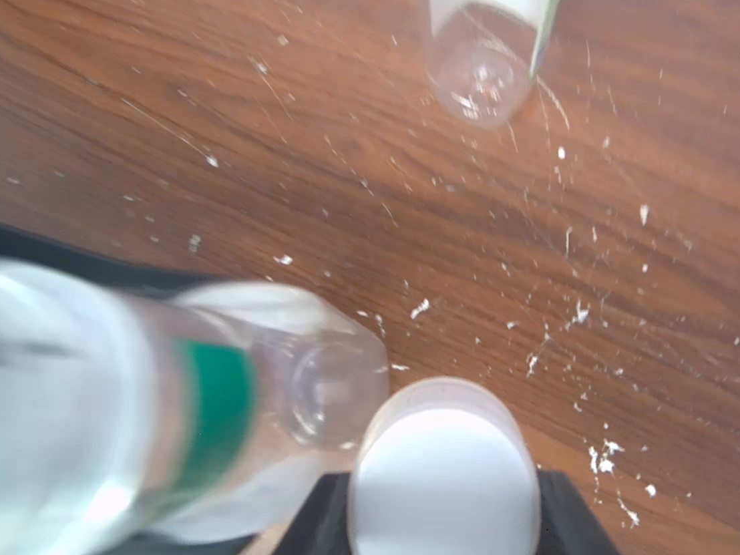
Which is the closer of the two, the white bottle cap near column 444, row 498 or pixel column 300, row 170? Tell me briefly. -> The white bottle cap near column 444, row 498, it seems.
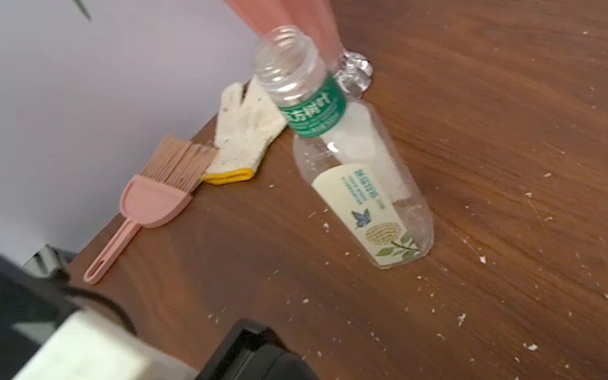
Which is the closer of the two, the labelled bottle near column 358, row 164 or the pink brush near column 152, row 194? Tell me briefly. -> The labelled bottle, it seems.
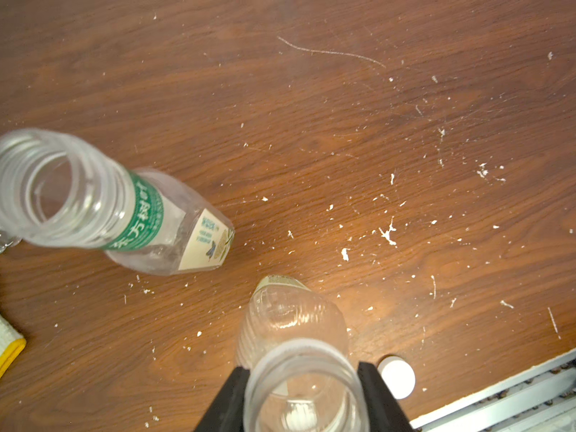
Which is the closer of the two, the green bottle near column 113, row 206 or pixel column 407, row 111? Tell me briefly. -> The green bottle near column 113, row 206, it seems.
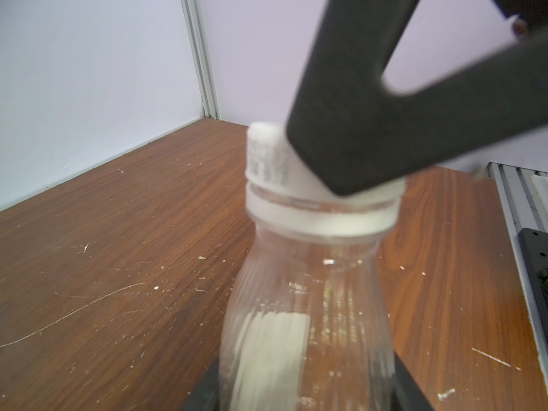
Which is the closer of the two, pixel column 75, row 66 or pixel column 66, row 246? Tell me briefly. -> Pixel column 66, row 246, it seems.
